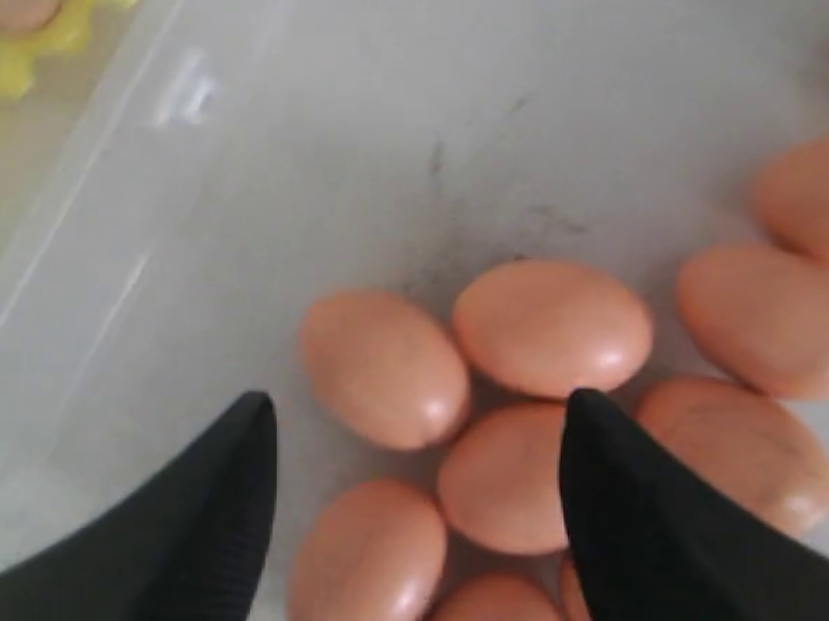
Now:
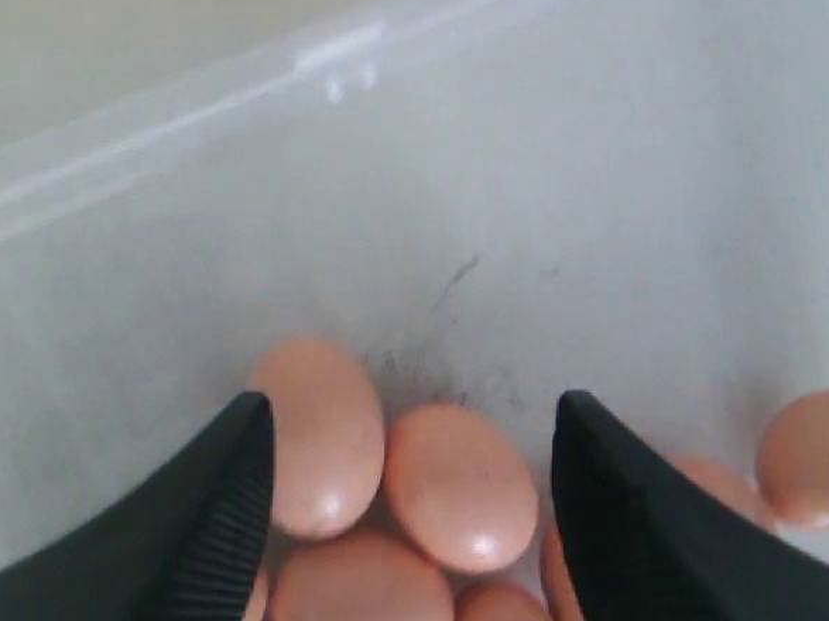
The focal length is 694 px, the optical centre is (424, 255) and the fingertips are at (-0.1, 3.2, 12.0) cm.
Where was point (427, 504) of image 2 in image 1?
[523, 364]
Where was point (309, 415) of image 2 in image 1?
[361, 355]
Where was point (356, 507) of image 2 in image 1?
[453, 401]
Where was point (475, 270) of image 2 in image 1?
[446, 152]
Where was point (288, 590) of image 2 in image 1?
[450, 492]
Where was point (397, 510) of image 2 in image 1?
[499, 381]
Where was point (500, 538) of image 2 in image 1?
[620, 351]
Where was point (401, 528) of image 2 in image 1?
[514, 392]
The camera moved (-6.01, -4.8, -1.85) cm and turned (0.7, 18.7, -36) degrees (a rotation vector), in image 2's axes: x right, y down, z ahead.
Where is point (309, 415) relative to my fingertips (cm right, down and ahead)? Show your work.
Match in image 1: (361, 355)
Lens distortion: small
With the camera's turn undone = (361, 355) rotated by (-0.7, -18.7, 36) degrees = (75, 237)
Parallax in x = 75 − 309 = -234 px
Pixels from centre = 75 − 424 = -349 px
Depth = (focal length × move right − pixels from centre × move ahead) / parallax = (694 × (-6.01) − (-349) × (-1.85)) / (-234) = (-4170.94 − 645.65) / (-234) = -4816.59 / (-234) = 20.6 cm
Right of the camera = (x − centre x) × depth / focal length = (309 − 424) × 20.6 / 694 = -3.4 cm
Down from the camera = (y − centre y) × depth / focal length = (415 − 255) × 20.6 / 694 = 4.7 cm
Offset = (right, down, depth) − fingertips = (-3.4, 4.7, 20.6) − (-0.1, 3.2, 12.0) = (-3.3, 1.5, 8.6) cm
Between the fingers? no
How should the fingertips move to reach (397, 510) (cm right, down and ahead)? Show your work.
Match in image 1: (499, 381)
Lens distortion: small
With the camera's turn undone = (499, 381) rotated by (-0.7, -18.7, 36) degrees = (189, 344)
Parallax in x = 189 − 397 = -208 px
Pixels from centre = 189 − 424 = -235 px
Depth = (focal length × move right − pixels from centre × move ahead) / parallax = (694 × (-6.01) − (-235) × (-1.85)) / (-208) = (-4170.94 − 434.75) / (-208) = -4605.69 / (-208) = 22.1 cm
Right of the camera = (x − centre x) × depth / focal length = (397 − 424) × 22.1 / 694 = -0.9 cm
Down from the camera = (y − centre y) × depth / focal length = (510 − 255) × 22.1 / 694 = 8.1 cm
Offset = (right, down, depth) − fingertips = (-0.9, 8.1, 22.1) − (-0.1, 3.2, 12.0) = (-0.8, 4.9, 10.1) cm
Between the fingers? no
